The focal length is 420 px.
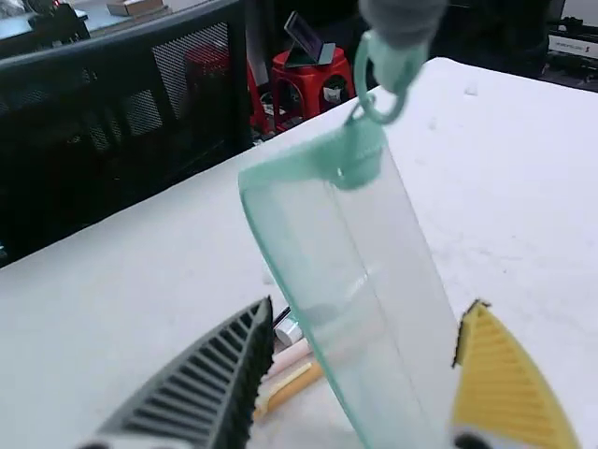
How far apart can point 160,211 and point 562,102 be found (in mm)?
563

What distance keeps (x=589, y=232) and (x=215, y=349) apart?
41.5 centimetres

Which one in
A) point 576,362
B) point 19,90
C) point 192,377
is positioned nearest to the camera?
point 192,377

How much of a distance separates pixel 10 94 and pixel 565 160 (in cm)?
62.6

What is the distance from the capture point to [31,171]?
553 millimetres

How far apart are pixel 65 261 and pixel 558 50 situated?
2.73 meters

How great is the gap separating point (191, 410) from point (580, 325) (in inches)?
13.32

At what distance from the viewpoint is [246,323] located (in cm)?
11.5

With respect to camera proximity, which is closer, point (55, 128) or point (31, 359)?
point (31, 359)

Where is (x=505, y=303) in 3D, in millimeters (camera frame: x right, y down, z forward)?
(170, 65, 348)

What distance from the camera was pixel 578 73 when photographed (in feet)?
7.62

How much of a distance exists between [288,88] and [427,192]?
165.6cm

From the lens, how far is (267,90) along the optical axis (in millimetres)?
2256

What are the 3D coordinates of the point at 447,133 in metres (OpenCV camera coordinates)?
(0.200, -0.122, 0.569)

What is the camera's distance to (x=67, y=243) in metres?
0.50

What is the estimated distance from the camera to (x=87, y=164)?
0.59m

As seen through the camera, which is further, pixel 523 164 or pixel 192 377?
pixel 523 164

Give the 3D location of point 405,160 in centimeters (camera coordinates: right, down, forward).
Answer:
(13.5, -8.0, 53.3)

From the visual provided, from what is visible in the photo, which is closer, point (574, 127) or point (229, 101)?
point (574, 127)

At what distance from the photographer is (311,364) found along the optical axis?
0.32 m

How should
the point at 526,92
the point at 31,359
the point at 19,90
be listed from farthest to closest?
the point at 526,92 > the point at 19,90 > the point at 31,359

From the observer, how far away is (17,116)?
1.597 ft

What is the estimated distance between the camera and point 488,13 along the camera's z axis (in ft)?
5.31
